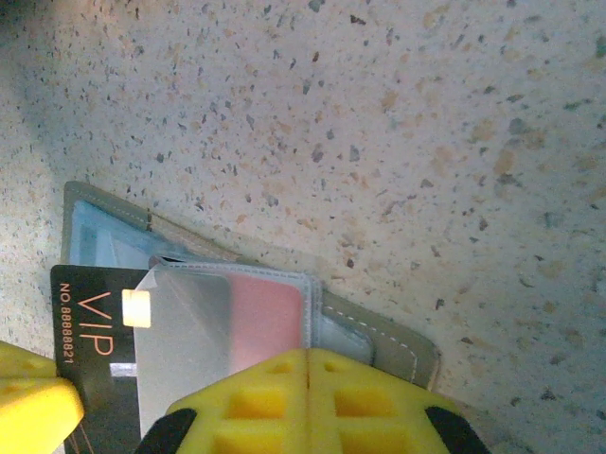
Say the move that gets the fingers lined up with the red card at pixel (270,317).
left by 10 mm; up by 9 mm
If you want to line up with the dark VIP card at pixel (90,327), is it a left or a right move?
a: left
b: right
a
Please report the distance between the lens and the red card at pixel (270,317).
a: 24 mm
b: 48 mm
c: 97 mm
c
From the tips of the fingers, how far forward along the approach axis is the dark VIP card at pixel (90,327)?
16 mm
